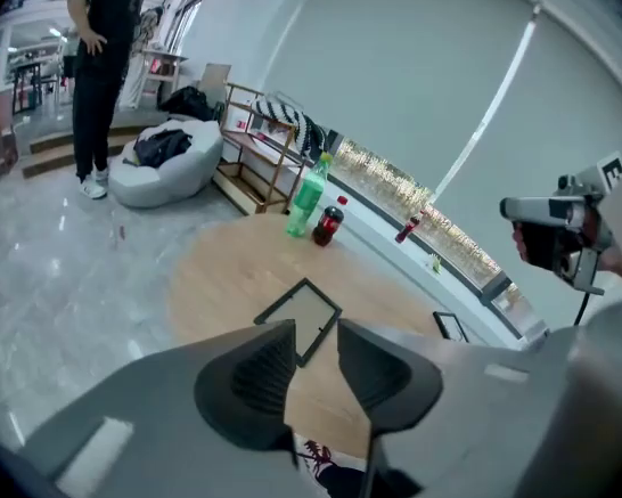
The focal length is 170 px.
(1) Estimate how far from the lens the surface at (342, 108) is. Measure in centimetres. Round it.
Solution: 100
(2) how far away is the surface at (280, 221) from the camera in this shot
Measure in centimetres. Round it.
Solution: 54
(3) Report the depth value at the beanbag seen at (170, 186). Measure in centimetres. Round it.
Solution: 88
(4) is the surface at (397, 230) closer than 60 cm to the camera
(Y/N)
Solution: N.
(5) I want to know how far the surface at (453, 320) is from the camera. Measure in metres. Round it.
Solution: 0.51
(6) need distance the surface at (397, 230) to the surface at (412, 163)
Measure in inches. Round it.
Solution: 20
